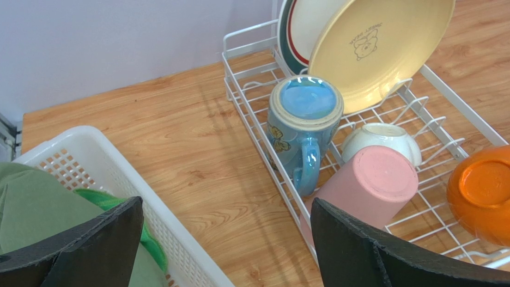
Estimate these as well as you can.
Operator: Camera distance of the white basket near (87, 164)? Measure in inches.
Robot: 17.3in
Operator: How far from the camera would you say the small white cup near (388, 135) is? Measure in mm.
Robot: 378mm
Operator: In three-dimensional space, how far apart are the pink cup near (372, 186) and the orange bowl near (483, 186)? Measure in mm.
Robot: 164mm
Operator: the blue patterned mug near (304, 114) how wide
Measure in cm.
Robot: 7.4cm
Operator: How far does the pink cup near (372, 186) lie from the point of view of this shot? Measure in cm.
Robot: 26.1cm
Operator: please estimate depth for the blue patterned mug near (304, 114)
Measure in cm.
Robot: 32.8cm
